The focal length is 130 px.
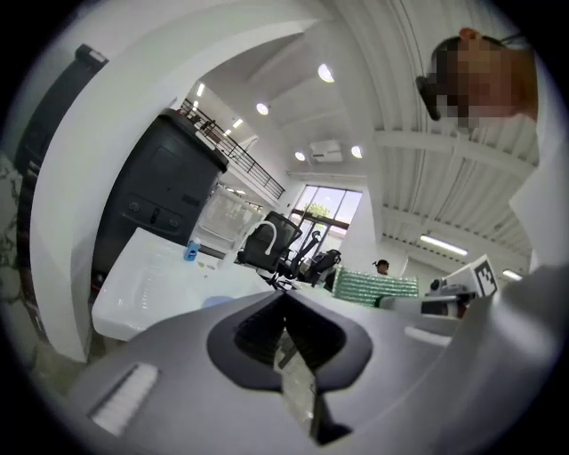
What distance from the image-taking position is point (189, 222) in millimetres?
698

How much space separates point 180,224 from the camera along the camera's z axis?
2.113ft

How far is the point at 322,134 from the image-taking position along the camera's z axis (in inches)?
171.08

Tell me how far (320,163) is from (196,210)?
20.821ft

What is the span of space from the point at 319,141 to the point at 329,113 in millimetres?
1354

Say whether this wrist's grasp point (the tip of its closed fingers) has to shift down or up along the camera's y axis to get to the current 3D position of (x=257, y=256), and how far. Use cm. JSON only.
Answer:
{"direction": "down", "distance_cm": 25.4}

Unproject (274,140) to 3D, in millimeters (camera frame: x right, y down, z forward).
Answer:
(-587, -4066, 5683)

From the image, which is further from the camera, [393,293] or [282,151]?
[282,151]

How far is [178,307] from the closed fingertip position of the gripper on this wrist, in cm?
53.0

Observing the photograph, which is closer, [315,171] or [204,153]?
[204,153]

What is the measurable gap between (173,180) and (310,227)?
18.479ft

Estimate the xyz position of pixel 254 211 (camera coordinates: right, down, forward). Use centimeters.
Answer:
(-27.6, -12.6, 113.0)

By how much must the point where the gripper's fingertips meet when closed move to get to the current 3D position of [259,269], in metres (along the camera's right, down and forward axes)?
(-0.459, 0.657, 1.999)

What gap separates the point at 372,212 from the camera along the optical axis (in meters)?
2.879

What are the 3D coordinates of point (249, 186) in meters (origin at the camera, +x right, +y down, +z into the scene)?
(-1.778, -1.930, 6.104)

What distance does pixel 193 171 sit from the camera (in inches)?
23.57

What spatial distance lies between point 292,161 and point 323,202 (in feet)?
9.289

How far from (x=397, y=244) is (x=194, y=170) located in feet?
17.532

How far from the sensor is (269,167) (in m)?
6.468

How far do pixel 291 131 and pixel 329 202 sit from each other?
3.551 meters

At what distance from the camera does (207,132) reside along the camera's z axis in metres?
4.289

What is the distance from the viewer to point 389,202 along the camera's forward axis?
252.9 centimetres

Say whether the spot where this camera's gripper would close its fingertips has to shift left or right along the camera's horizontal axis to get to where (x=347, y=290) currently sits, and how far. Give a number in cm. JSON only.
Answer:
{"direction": "right", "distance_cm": 6.5}

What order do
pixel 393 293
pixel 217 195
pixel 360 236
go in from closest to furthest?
pixel 393 293
pixel 217 195
pixel 360 236

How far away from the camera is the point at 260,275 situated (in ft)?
6.836

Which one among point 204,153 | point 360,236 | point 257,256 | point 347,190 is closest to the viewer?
point 204,153

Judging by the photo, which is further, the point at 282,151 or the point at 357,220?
the point at 282,151
